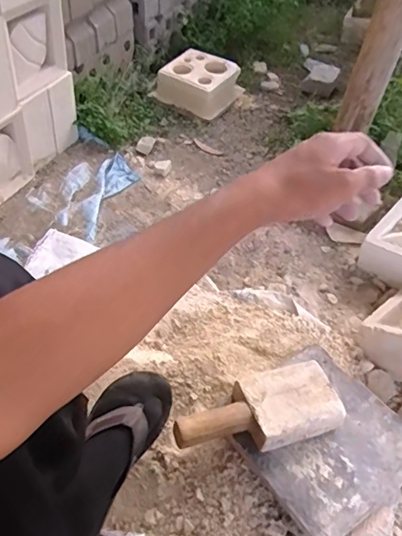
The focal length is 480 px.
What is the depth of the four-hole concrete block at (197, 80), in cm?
162.5
